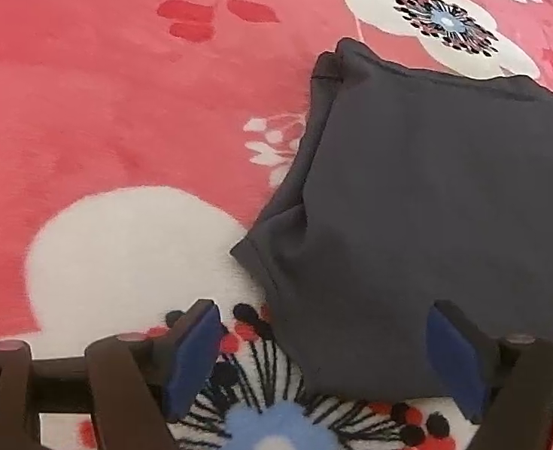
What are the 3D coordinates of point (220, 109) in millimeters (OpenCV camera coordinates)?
(-34, -69, 331)

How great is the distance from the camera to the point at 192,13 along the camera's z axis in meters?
0.42

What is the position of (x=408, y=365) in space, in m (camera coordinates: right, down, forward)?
(0.052, 0.057, 0.216)

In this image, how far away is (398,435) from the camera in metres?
0.20

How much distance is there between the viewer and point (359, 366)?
21.2 cm

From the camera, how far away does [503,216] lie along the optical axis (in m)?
0.29

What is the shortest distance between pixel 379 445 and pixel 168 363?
126 mm

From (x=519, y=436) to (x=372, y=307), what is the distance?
0.17 m

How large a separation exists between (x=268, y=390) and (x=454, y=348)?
0.10 metres

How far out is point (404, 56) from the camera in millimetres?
479

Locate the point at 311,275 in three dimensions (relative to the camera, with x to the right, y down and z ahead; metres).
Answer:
(0.014, 0.021, 0.235)

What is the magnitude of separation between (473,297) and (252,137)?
0.501 feet

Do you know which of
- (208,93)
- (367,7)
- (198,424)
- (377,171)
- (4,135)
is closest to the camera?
(198,424)

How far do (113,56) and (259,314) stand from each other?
205mm

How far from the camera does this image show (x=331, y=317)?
22.5cm

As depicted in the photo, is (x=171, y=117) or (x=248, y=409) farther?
(x=171, y=117)

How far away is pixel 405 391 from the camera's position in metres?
0.21

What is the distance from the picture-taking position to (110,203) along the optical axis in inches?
9.67

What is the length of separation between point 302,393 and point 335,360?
0.73 inches

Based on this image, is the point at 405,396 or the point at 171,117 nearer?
the point at 405,396

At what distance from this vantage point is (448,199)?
292mm

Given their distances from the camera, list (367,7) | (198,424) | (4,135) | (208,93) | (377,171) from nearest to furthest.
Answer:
(198,424) → (4,135) → (377,171) → (208,93) → (367,7)

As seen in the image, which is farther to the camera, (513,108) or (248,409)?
(513,108)
